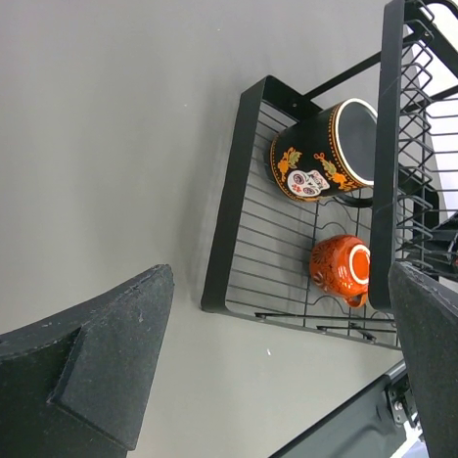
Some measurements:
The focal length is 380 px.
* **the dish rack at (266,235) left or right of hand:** Left
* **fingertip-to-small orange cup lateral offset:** 7.7 cm to the right
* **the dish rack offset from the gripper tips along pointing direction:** 21.6 cm
